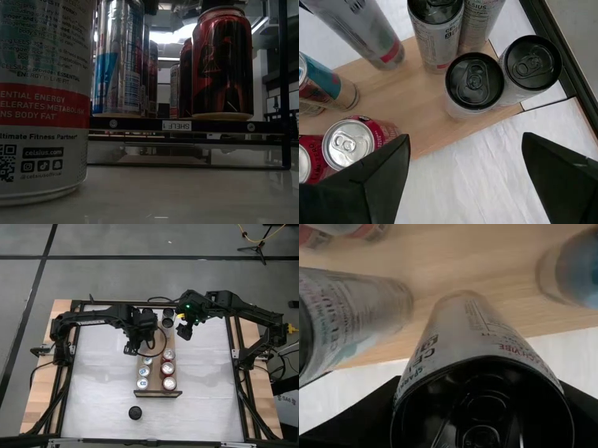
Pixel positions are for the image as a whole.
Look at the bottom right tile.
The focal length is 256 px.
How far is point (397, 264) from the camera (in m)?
0.25
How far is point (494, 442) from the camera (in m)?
0.07
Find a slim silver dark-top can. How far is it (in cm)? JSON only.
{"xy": [480, 393], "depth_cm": 7.5}
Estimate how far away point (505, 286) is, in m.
0.24
